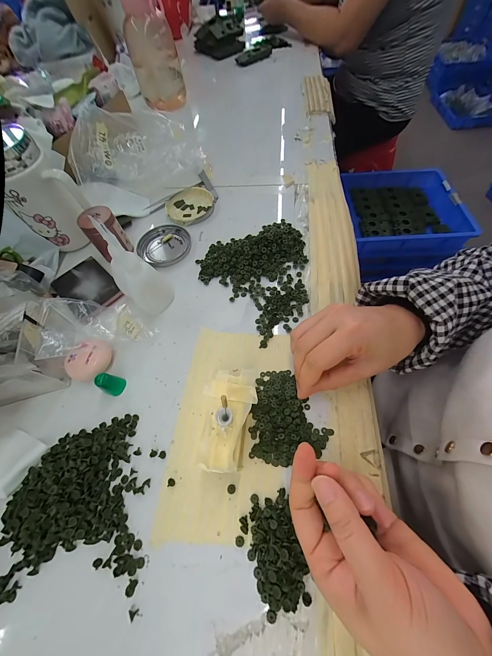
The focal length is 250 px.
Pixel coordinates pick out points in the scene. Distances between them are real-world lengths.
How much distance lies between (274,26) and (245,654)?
57.34 inches

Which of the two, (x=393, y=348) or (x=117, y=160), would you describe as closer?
(x=393, y=348)

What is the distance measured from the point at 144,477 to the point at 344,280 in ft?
1.00

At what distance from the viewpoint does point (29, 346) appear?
0.786 ft

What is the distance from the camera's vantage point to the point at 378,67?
0.81m

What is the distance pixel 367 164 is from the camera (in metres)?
1.12

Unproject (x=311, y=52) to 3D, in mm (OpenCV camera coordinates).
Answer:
(195, -825, 736)

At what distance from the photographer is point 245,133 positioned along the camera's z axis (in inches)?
43.66

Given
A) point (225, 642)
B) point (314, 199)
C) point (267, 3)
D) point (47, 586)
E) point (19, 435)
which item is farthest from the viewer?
point (267, 3)

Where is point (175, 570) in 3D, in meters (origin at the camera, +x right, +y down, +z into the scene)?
(-0.057, 0.195, 0.197)

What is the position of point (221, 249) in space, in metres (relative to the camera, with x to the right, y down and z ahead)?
(-0.035, -0.113, 0.355)

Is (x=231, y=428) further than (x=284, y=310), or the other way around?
(x=284, y=310)

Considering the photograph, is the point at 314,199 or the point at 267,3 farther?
the point at 267,3

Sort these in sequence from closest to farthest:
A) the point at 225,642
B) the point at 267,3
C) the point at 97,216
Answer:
the point at 225,642 < the point at 97,216 < the point at 267,3

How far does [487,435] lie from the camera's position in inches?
7.12

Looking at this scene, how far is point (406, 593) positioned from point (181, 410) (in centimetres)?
20.5

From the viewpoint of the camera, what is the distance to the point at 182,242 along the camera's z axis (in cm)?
37.5

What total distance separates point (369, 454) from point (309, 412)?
0.203 ft

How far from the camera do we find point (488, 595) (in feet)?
0.48

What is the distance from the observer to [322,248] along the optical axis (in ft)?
1.12

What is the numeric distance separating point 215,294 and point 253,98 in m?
0.97

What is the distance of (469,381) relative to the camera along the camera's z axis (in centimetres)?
20.6

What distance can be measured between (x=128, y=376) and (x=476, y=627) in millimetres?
310
